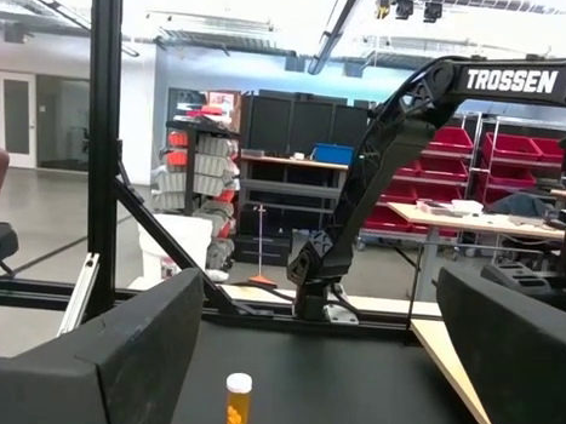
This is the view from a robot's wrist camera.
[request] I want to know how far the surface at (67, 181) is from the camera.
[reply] 5.18 metres.
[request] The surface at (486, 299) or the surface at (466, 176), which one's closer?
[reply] The surface at (486, 299).
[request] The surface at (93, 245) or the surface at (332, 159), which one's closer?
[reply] The surface at (93, 245).
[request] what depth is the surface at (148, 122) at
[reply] 4.89 metres.
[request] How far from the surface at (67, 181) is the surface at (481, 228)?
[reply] 4.97 metres.
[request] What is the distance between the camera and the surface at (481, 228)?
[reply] 2.47 metres.
